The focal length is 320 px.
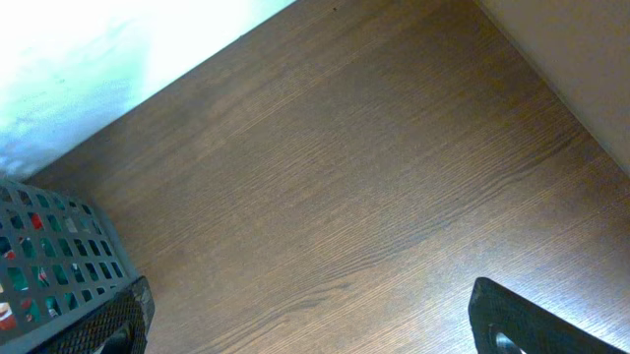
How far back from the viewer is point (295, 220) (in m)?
0.459

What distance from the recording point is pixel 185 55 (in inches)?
19.52

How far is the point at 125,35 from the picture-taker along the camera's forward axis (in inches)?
16.27

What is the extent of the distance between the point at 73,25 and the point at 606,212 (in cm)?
68.3

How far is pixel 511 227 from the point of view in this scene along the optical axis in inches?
16.19

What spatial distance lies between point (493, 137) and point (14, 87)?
0.623m

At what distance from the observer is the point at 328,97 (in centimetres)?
48.4

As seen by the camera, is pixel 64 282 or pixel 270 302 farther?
pixel 270 302

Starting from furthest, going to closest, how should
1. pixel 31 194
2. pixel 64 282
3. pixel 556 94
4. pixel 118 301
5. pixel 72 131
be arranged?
pixel 72 131, pixel 556 94, pixel 31 194, pixel 64 282, pixel 118 301

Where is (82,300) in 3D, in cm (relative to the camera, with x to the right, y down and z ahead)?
(-25.8, 14.0, 35.5)

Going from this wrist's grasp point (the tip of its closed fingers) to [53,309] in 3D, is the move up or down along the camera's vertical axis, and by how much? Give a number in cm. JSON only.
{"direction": "down", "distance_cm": 10.2}

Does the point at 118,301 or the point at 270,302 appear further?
the point at 270,302

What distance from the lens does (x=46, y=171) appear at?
1.785 feet

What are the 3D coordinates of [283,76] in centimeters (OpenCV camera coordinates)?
(-4.4, -15.7, 50.2)

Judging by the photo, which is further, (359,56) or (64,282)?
(359,56)

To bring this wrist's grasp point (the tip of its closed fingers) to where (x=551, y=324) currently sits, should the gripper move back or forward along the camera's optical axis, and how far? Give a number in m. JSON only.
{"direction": "back", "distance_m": 0.029}

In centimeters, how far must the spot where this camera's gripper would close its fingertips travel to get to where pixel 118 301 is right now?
5.1

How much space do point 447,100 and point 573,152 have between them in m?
0.173

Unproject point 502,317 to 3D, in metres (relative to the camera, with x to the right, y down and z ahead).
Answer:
(0.047, 0.035, 0.079)

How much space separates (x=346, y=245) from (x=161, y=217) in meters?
0.287

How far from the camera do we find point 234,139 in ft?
1.631

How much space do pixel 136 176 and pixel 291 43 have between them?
0.330 meters

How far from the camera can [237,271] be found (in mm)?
460

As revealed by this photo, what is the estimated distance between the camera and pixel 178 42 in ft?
1.535

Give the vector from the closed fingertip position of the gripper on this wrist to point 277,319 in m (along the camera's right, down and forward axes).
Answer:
(-0.048, 0.163, 0.345)

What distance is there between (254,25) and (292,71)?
0.106m

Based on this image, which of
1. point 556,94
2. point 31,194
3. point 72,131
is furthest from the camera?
point 72,131
